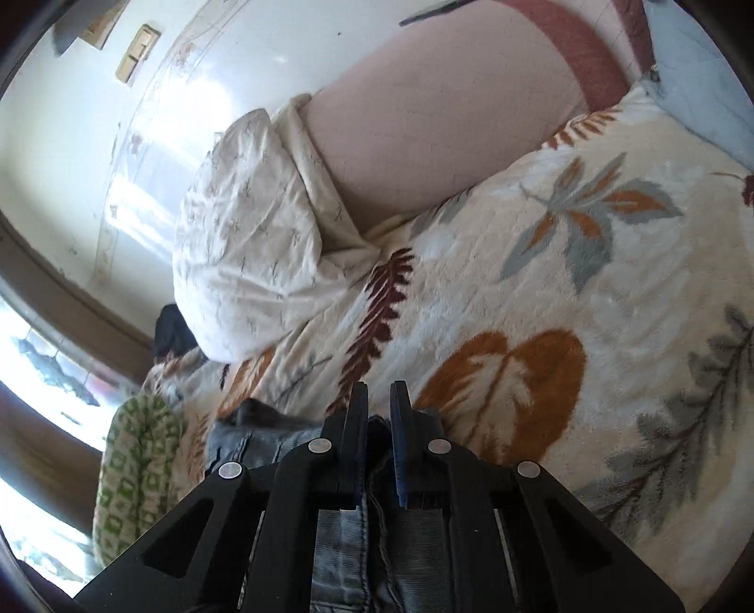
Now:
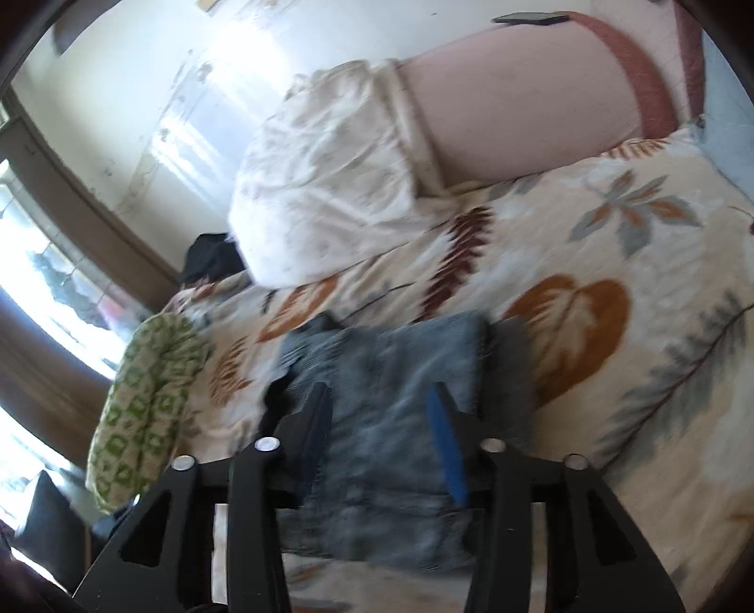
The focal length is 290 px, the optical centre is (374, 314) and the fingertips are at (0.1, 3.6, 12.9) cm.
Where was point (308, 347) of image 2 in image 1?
[221, 450]
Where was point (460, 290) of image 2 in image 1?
[373, 366]
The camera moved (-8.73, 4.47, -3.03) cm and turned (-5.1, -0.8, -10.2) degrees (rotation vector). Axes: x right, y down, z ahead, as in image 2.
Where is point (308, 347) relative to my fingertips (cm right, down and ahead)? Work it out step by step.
Match in image 1: (221, 450)
Lens distortion: too large to triangulate
Estimated depth ≈ 25.4 cm
Right of the camera ≈ -6.0 cm
Down from the camera ≈ 3.0 cm
From the fingertips = (right, down, depth) − fingertips = (-6.0, 3.0, 25.4) − (0.1, 3.6, 12.9) = (-6.1, -0.6, 12.5) cm
Between the fingers? no
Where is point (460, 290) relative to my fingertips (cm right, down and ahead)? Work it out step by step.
Match in image 1: (373, 366)
Lens distortion: small
Corrected for the turn = (373, 366) rotated by (5.1, 0.8, 10.2) degrees = (370, 339)
Parallax in x = 370 − 460 = -90 px
Pixels from centre = 370 − 374 = -4 px
Depth = (focal length × move right − pixels from centre × move ahead) / parallax = (290 × (-8.73) − (-4) × (-3.03)) / (-90) = (-2531.7 − 12.12) / (-90) = -2543.82 / (-90) = 28.3 cm
Right of the camera ≈ 8.6 cm
Down from the camera ≈ -2.4 cm
From the fingertips = (right, down, depth) − fingertips = (8.6, -2.4, 28.3) − (0.1, 3.6, 12.9) = (8.5, -6.0, 15.4) cm
Between the fingers? no
